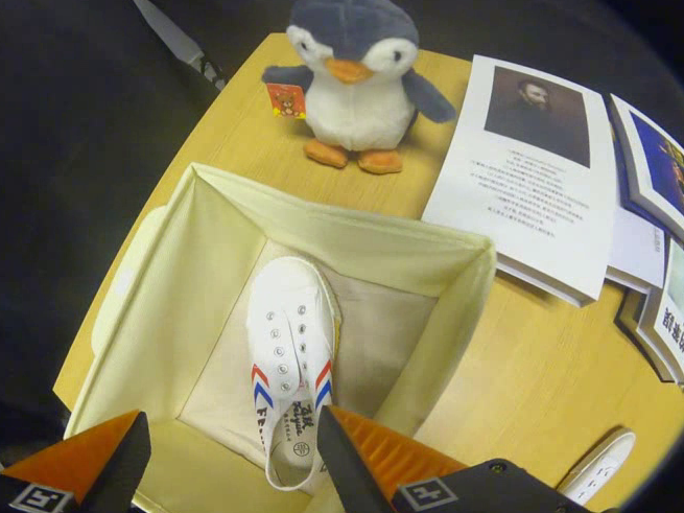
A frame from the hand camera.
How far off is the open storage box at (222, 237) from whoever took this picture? About 277 mm.
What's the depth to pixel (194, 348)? About 297 mm.
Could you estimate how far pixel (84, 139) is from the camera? About 578 mm.
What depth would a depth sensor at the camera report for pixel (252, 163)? About 426 mm.
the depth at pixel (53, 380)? About 737 mm.
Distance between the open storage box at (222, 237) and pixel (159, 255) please About 72 mm.
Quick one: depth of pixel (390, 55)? About 218 mm.
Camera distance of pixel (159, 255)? About 212 mm.
